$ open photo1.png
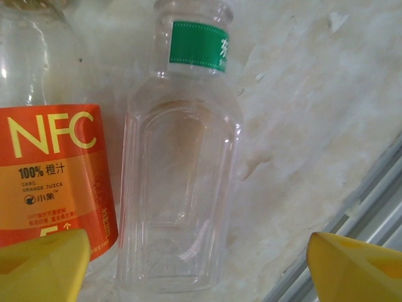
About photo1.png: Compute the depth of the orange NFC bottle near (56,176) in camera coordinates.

The range from the camera to the orange NFC bottle near (56,176) is 10.7 cm.

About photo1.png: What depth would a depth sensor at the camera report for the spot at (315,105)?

The camera depth at the spot at (315,105) is 17.6 cm.

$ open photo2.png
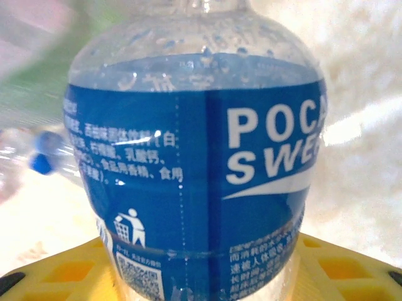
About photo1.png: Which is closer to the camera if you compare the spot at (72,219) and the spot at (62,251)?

From the camera's viewpoint, the closer of the spot at (72,219) and the spot at (62,251) is the spot at (62,251).

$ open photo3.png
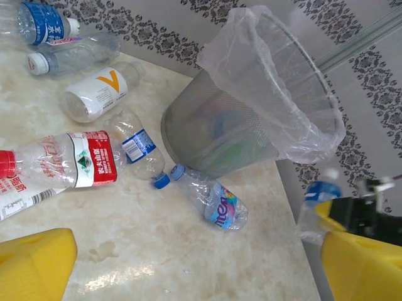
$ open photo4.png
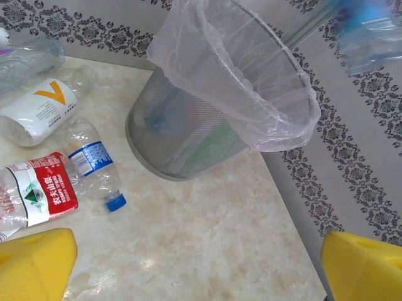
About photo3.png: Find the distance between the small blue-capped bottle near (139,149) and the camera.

The small blue-capped bottle near (139,149) sits 43.1 cm from the camera.

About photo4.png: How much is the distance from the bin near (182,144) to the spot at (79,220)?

Going straight from the bin near (182,144) to the spot at (79,220) covers 20.1 cm.

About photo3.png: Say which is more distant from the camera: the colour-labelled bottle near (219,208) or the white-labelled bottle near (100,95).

Between the colour-labelled bottle near (219,208) and the white-labelled bottle near (100,95), the object deeper in the scene is the colour-labelled bottle.

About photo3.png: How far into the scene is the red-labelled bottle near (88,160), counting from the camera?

Relative to the camera, the red-labelled bottle near (88,160) sits at a depth of 35.5 cm.

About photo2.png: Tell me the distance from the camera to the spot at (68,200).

The spot at (68,200) sits 35.4 cm from the camera.

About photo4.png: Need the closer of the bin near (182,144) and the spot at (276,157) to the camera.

Of the bin near (182,144) and the spot at (276,157), the one in front from the camera's view is the bin near (182,144).

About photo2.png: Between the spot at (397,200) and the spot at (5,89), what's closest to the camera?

Of the spot at (397,200) and the spot at (5,89), nearest the camera position is the spot at (5,89).

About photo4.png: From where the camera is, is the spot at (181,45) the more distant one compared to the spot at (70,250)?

yes

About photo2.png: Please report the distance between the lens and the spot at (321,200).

The spot at (321,200) is at a depth of 22.8 cm.

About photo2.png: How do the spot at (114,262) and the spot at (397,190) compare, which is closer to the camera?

When the spot at (114,262) and the spot at (397,190) are compared by distance to the camera, the closer is the spot at (114,262).

